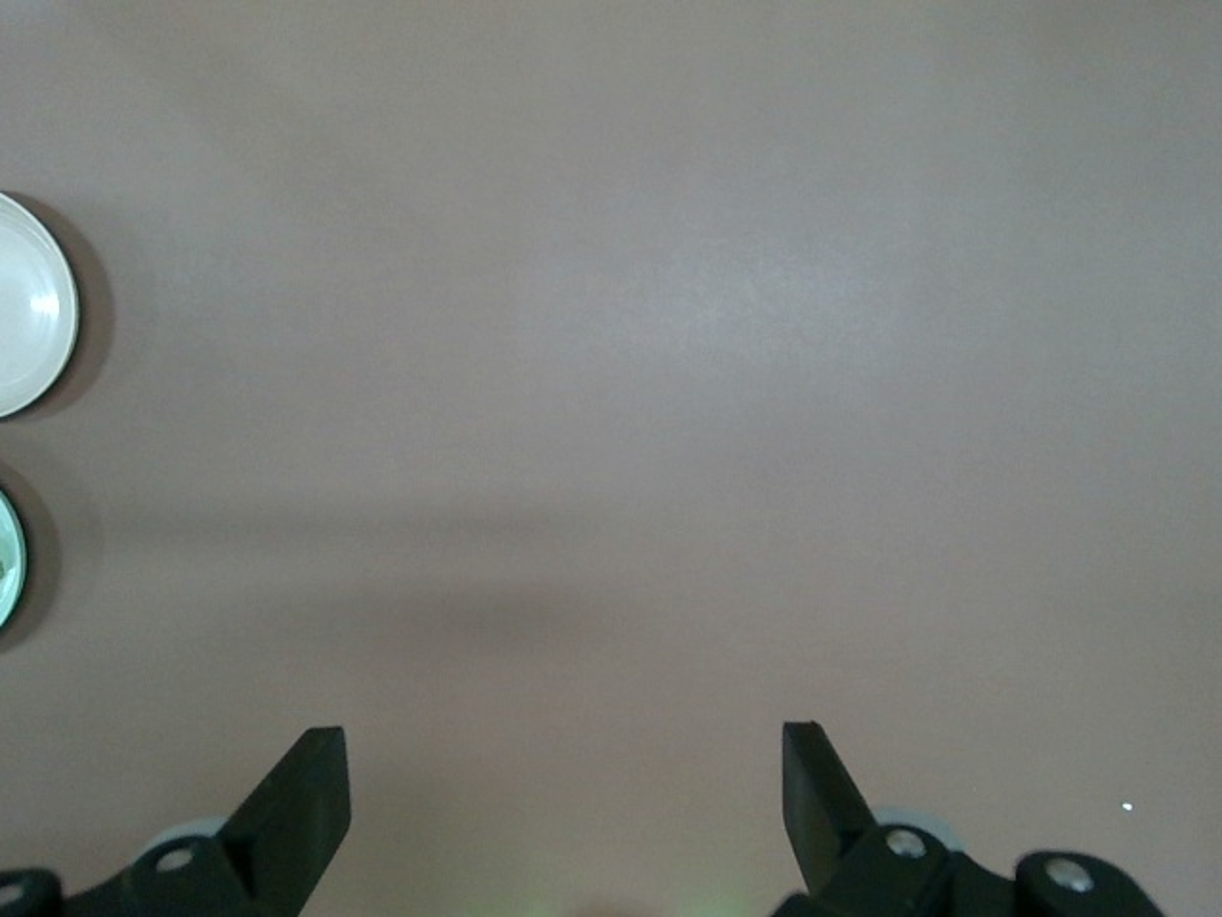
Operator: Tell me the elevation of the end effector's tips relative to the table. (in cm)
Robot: Around 48.2 centimetres
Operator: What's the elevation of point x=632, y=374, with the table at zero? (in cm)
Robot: Around 0.0 centimetres
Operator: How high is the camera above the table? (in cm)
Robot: Around 63.9 centimetres
